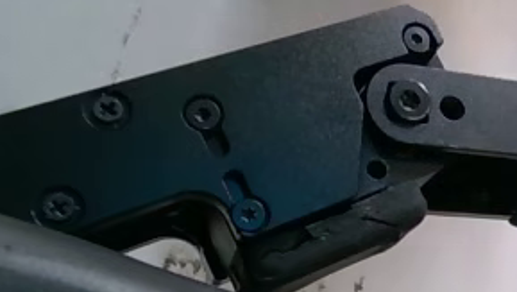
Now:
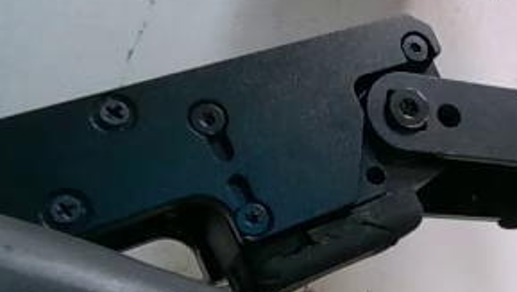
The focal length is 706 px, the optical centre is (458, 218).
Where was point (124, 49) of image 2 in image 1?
[120, 34]
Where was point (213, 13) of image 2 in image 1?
[208, 1]
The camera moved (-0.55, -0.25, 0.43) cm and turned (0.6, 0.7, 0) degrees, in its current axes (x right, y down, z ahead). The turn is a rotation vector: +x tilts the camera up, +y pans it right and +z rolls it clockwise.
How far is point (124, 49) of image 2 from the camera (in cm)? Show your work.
Match in image 1: (120, 34)
Lens distortion: small
Without the rotation = (120, 34) rotated by (-0.6, -0.7, 0) degrees = (110, 41)
Shift in x = 110 - 124 = -14 px
Pixels from centre = 110 - 458 = -348 px
Depth = (focal length * move right - pixels from centre * move ahead) / shift = (706 * (-0.55) - (-348) * 0.43) / (-14) = (-388.3 - (-149.64)) / (-14) = -238.66 / (-14) = 17.0 cm
